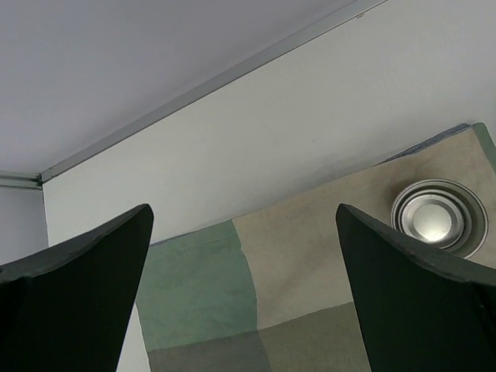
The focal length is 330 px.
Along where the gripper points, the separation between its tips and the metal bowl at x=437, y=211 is 4 in.
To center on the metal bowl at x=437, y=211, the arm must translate right.
